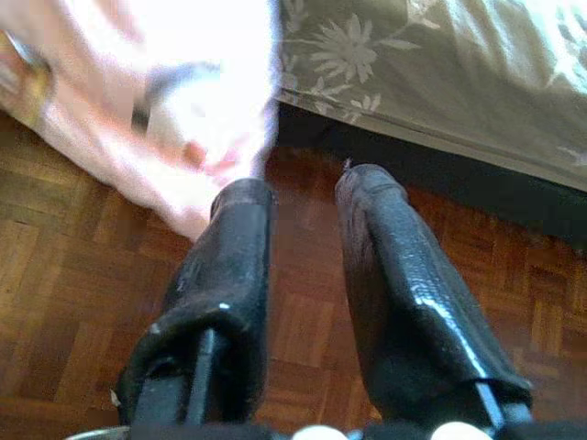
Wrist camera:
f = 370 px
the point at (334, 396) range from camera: 773 millimeters
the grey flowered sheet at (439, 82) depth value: 490 millimeters
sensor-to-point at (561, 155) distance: 606 millimeters
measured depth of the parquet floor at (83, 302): 623 millimeters
